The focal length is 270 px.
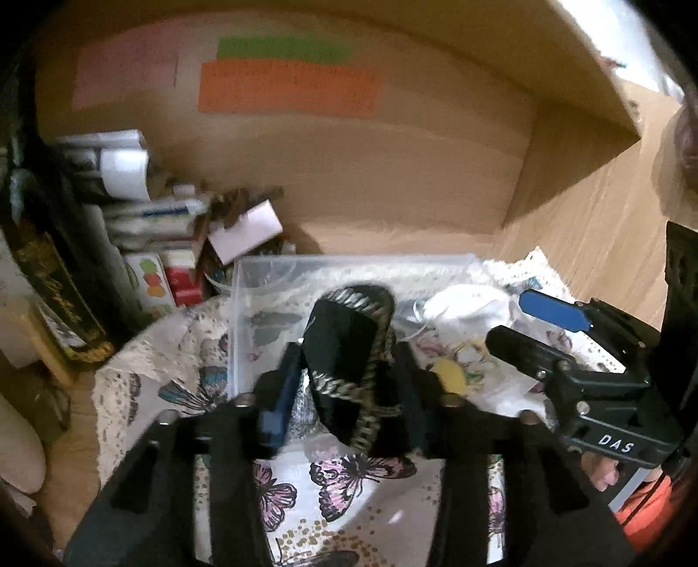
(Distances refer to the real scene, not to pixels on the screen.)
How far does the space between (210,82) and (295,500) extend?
0.383 m

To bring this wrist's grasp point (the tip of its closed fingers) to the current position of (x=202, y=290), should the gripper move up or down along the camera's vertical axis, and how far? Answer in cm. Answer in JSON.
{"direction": "up", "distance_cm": 2.6}

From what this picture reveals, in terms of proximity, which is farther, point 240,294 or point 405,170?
point 405,170

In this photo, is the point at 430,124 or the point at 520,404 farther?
the point at 430,124

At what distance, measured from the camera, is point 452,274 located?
0.313 m

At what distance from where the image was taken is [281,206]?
320mm

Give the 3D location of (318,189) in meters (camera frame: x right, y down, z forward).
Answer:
(-0.039, -0.117, 0.323)

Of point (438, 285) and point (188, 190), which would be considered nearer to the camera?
point (188, 190)

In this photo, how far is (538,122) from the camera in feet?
1.083

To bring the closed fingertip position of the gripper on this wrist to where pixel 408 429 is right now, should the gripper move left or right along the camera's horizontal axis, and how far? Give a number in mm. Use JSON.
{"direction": "right", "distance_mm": 20}

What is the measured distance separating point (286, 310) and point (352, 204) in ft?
0.557

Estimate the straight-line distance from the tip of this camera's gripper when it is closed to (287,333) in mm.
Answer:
141

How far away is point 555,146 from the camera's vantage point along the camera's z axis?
1.034ft

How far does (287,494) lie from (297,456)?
0.032 meters

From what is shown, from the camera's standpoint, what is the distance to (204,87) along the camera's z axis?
19.8 cm

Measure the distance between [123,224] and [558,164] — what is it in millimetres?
582

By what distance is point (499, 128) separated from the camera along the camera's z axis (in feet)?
1.091

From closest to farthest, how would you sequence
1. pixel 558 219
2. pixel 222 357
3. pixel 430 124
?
pixel 222 357
pixel 430 124
pixel 558 219

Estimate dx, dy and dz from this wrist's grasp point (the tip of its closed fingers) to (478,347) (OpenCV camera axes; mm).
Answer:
(112, 22, 77)

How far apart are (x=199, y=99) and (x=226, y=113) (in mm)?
37

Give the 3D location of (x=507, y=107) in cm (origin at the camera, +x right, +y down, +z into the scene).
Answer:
(25.7, -28.5, 30.9)

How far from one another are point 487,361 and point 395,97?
311mm

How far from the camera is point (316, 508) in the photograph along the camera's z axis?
0.133 metres

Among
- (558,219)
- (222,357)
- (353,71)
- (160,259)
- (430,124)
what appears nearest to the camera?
(160,259)

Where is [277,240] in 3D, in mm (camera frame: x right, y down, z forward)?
(-83, -48, 302)

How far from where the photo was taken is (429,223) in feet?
1.362

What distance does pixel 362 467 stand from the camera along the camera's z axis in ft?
0.539
